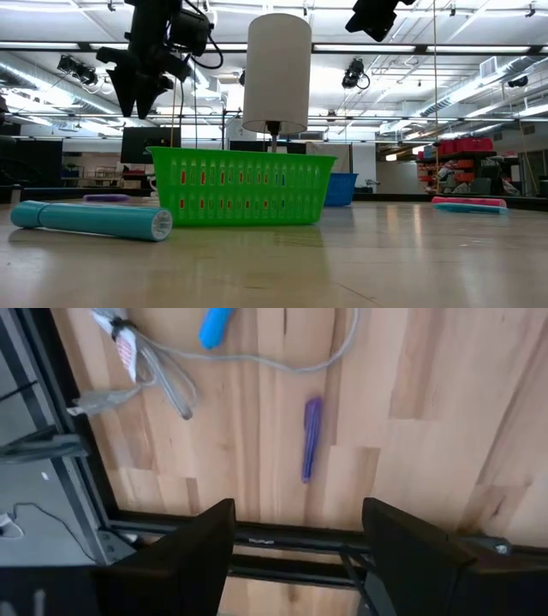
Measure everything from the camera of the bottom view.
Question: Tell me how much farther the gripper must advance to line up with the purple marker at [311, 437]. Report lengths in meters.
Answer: ~0.149 m.

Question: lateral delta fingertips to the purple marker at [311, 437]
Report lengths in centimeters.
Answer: 2.2 cm to the right.

